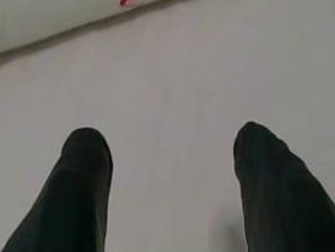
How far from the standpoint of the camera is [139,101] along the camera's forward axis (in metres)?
0.298

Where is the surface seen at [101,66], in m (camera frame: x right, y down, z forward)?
(-0.044, -0.040, 0.326)

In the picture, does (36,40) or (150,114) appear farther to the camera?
(36,40)

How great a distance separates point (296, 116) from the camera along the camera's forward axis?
24.8cm

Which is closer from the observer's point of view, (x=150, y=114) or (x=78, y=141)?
(x=78, y=141)

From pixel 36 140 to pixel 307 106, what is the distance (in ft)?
0.564

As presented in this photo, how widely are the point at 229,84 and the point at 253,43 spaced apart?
1.06 inches

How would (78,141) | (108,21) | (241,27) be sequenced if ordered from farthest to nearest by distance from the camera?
(108,21)
(241,27)
(78,141)

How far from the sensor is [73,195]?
0.257 ft

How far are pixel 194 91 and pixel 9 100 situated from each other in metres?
0.149

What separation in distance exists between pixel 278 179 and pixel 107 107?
0.231m

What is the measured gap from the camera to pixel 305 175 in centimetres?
8.7

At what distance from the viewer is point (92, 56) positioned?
334mm

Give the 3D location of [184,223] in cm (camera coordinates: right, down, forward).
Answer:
(0.8, 4.7, 24.9)

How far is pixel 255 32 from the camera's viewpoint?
0.281 m

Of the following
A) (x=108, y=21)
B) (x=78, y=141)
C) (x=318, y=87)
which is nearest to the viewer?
(x=78, y=141)

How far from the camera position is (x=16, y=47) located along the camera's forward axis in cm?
36.1

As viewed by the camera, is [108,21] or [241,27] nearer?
[241,27]

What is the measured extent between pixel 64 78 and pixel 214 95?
11.6 cm

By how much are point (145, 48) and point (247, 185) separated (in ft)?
0.734

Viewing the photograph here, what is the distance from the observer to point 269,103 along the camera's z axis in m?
0.258

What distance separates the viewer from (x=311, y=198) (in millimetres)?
80

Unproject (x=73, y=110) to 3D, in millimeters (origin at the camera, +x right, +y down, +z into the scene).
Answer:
(-61, -10, 321)
